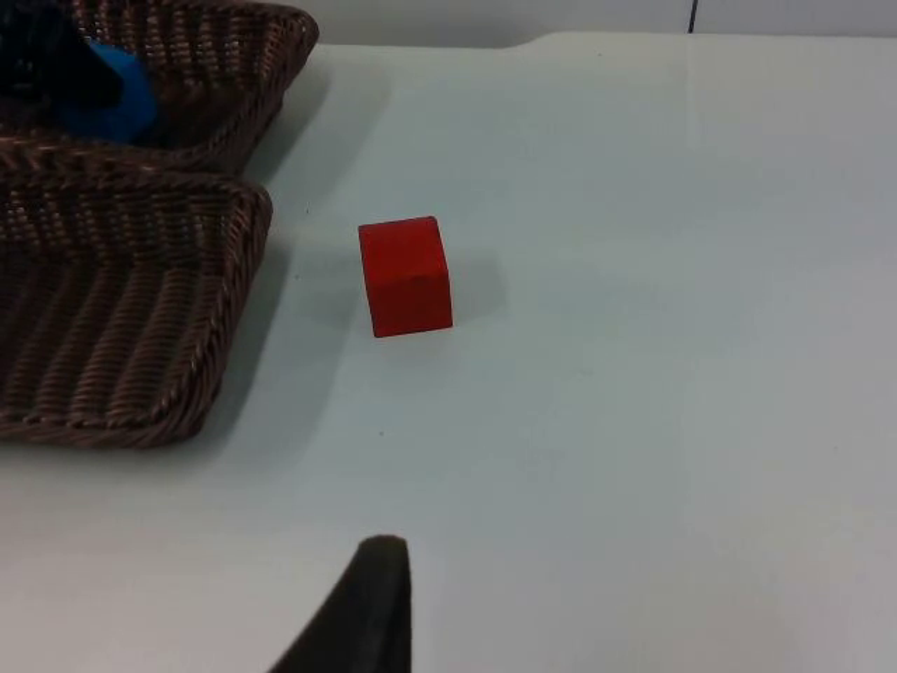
Operator: At what distance from the camera does the red cube at pixel (404, 275) appear in cm? No need to be exact.
Robot: Roughly 48 centimetres.
Operator: Tell me the actual length of the red cube at pixel (404, 275). (Unit: cm) No need to be exact.
Robot: Around 7 centimetres, longest side.
Operator: Quick check: width of the red cube at pixel (404, 275) in cm? No need to be exact.
Robot: Best guess: 5 centimetres.
